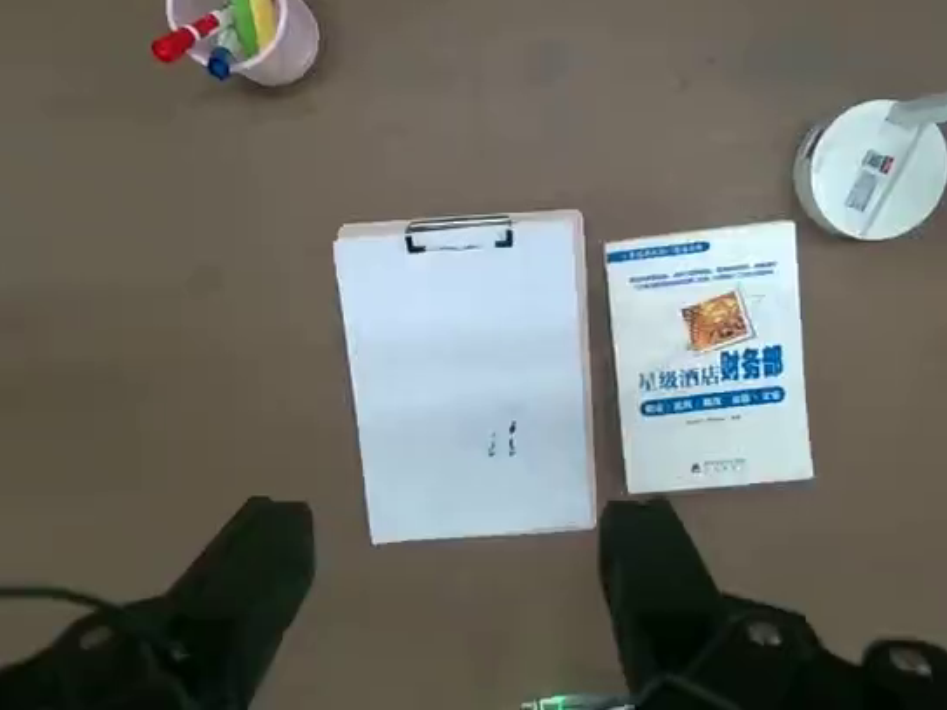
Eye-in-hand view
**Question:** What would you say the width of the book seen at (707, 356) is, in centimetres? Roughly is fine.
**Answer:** approximately 17 centimetres

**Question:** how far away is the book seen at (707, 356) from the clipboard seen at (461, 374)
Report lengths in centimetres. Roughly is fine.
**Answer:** approximately 23 centimetres

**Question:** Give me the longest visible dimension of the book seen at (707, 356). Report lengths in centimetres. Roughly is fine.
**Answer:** approximately 24 centimetres

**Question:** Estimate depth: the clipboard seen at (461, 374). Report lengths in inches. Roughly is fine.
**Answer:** approximately 25 inches

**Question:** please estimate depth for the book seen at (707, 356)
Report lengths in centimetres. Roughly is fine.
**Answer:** approximately 61 centimetres

